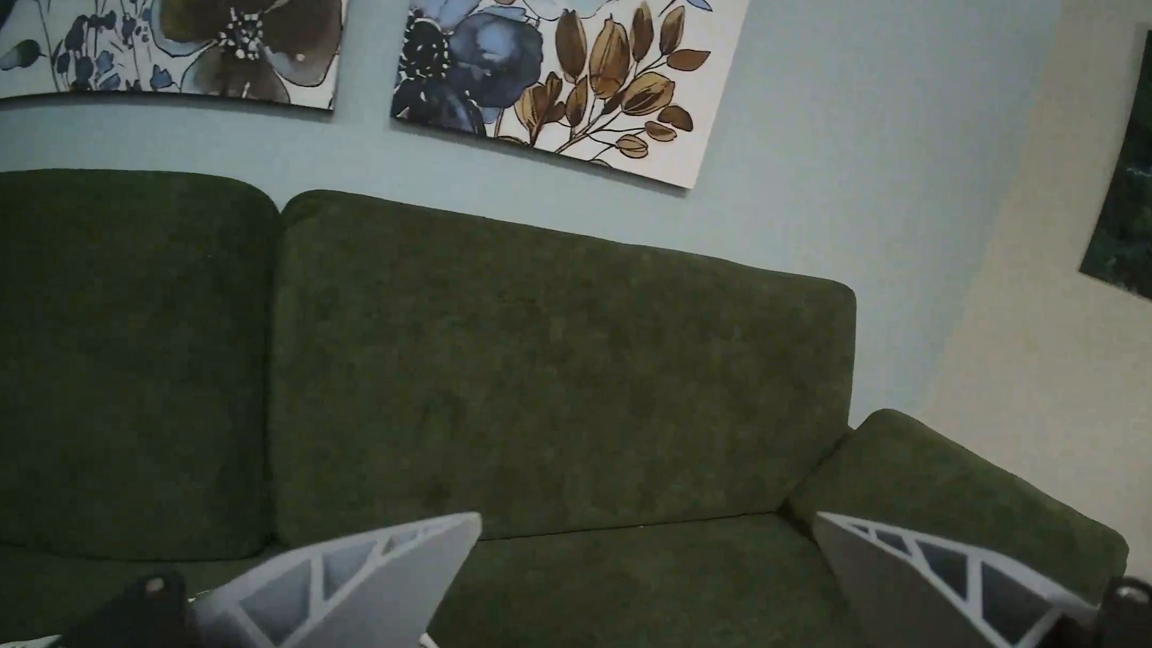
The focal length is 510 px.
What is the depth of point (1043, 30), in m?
1.337
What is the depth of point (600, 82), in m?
0.924
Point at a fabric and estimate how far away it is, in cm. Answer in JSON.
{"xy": [545, 381], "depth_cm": 70.9}
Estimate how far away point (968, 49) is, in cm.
126.0
